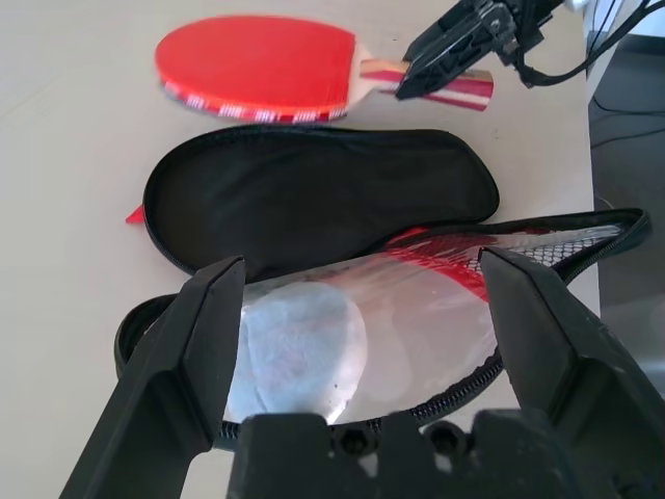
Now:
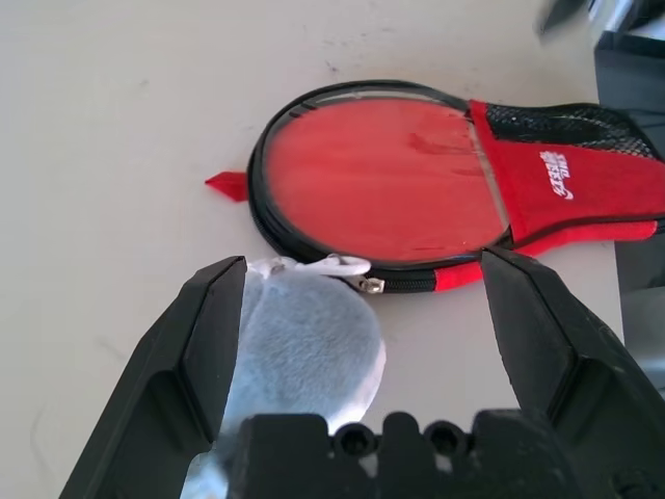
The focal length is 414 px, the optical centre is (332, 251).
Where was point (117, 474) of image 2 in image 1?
on the gripper
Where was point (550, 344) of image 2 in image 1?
on the gripper
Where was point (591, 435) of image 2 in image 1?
on the gripper
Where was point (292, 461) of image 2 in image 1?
on the gripper
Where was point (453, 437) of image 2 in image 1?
on the gripper
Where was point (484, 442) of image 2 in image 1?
on the gripper
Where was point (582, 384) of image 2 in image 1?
on the gripper
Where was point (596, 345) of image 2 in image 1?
on the gripper
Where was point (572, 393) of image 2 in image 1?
on the gripper
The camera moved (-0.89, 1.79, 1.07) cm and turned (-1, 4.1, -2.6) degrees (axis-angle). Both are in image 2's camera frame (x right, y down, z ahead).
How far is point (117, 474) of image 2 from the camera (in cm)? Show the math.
Same point in image 1: it moves with the camera, so can't triangulate
Estimated depth ≈ 6.3 cm
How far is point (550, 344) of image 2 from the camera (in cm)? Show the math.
Same point in image 1: it moves with the camera, so can't triangulate
Estimated depth ≈ 8.3 cm
